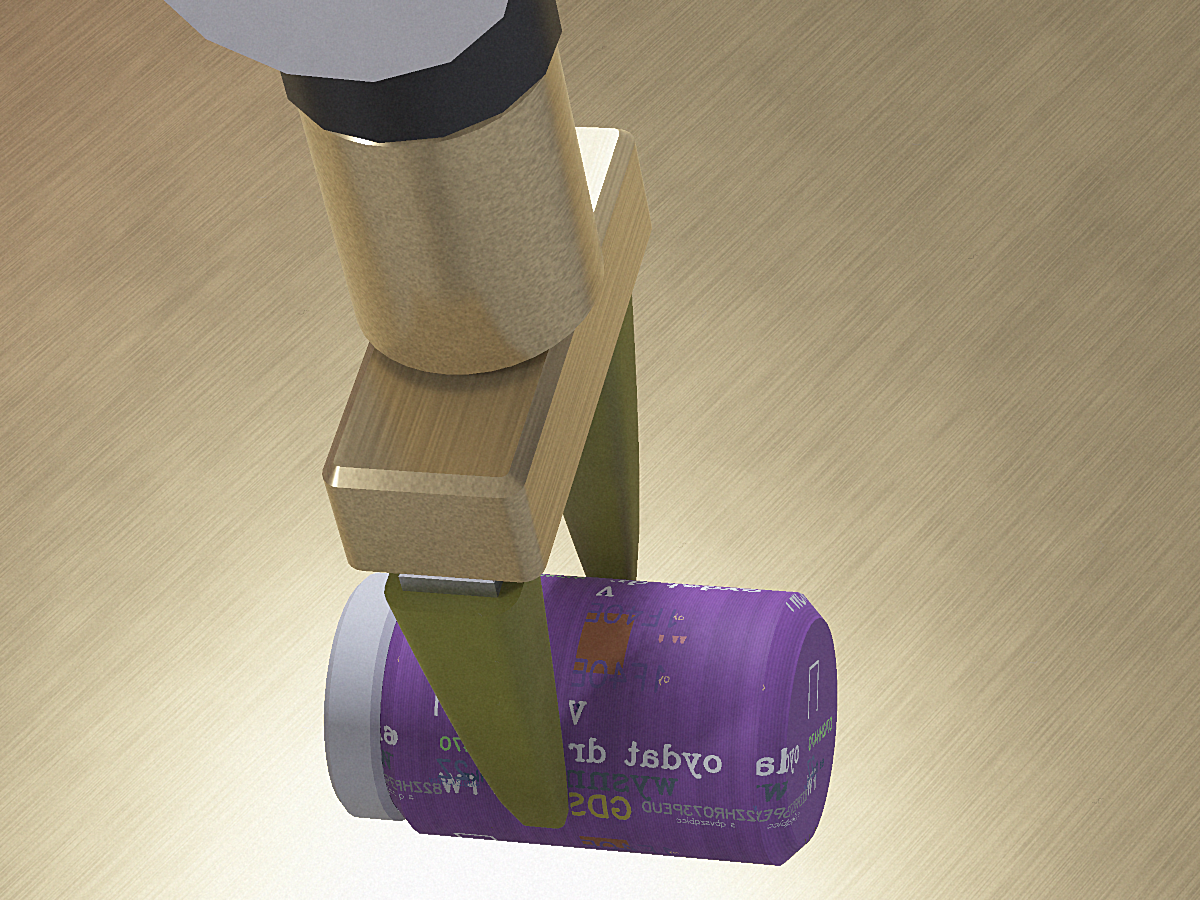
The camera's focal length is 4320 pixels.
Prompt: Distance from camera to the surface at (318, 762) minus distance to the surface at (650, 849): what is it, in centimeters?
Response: The gap is 18.0 cm.

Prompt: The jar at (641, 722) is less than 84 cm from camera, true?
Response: no

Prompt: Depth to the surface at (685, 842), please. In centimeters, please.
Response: 107.6 cm from the camera.

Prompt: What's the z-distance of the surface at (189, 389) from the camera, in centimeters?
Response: It's roughly 135.8 cm from the lens.

